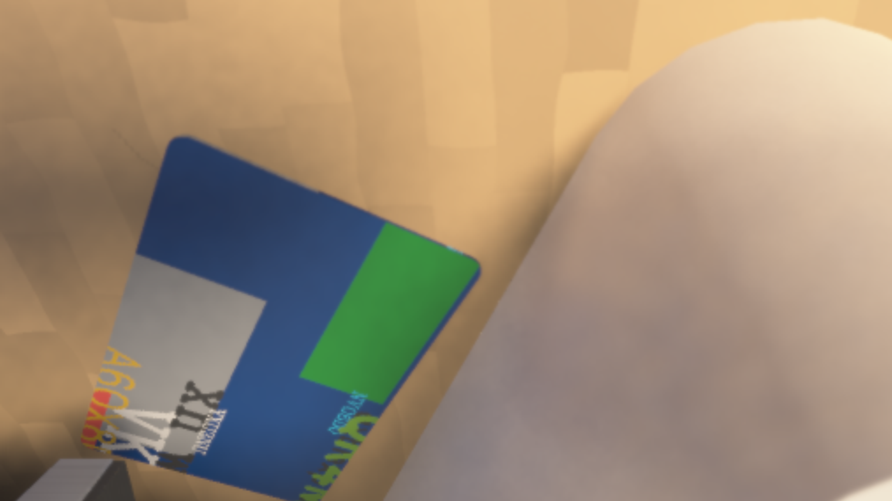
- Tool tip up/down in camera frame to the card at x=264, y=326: up
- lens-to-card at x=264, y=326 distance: 11.9 cm
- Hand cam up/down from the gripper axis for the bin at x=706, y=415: up
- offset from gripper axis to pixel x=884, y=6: right: 7.9 cm and up: 7.6 cm
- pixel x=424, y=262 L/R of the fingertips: right
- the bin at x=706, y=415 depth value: 5.4 cm
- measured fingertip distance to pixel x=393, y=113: 6.3 cm
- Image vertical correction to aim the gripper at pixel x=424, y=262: up
